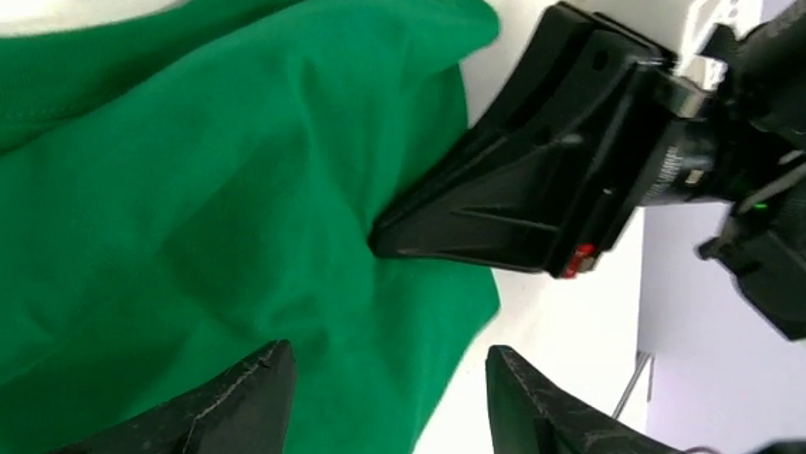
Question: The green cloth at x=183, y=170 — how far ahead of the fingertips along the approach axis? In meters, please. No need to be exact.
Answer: 0.03 meters

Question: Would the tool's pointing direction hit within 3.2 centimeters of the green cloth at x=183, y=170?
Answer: No

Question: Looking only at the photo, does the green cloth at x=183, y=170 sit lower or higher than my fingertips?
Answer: Higher

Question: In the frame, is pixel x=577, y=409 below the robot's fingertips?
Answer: Yes

